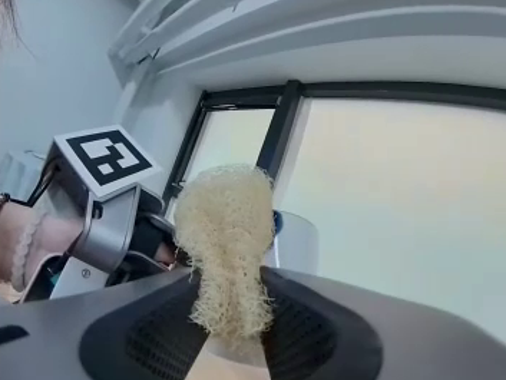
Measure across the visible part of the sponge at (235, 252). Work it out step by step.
Physical size ≈ 4.0 cm
Opposite edges: (187, 252), (267, 252)
Size in the image = 267 − 187 = 80 px
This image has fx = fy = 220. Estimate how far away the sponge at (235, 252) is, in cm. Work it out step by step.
Depth = focal length × physical size ÷ size in the image = 220 × 4.0 ÷ 80 = 11.0 cm
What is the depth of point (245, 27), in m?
1.144
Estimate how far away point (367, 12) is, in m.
0.675
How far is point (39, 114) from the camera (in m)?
1.615
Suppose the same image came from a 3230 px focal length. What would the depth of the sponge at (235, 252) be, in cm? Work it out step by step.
Depth = focal length × physical size ÷ size in the image = 3230 × 4.0 ÷ 80 = 161.5 cm
